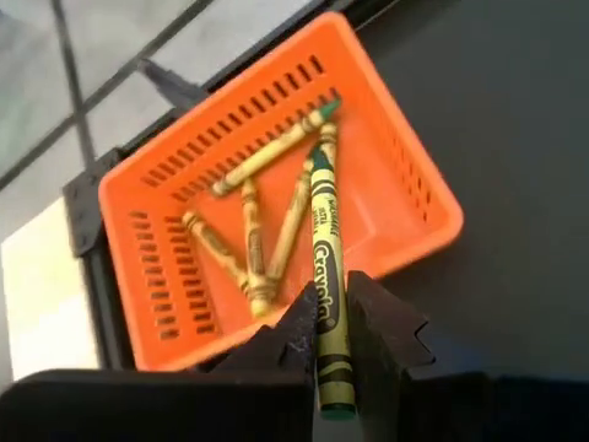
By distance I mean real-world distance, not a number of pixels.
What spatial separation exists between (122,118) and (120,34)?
0.41 metres

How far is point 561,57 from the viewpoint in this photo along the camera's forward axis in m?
0.18

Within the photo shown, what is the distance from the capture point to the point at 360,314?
3.39 inches

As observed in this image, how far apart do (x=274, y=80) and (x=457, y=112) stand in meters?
0.09

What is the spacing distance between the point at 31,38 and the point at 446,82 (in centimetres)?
250.3

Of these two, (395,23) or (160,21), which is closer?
(395,23)

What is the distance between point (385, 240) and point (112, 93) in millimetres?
1720

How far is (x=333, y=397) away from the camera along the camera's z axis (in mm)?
90

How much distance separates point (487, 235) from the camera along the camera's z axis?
0.587 ft

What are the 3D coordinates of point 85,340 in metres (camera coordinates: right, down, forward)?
(-0.142, 0.081, 0.262)

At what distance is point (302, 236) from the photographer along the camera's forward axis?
0.705ft

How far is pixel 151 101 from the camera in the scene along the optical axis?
59.03 inches

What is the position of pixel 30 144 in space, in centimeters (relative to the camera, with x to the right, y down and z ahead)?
(-125.9, -36.5, 182.9)

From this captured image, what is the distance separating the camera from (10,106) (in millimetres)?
1981

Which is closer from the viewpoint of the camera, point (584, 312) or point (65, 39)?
point (584, 312)

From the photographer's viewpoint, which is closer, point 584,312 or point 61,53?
point 584,312

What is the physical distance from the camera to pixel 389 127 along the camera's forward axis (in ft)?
0.51

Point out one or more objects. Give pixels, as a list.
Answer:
- orange tray (411, 184)
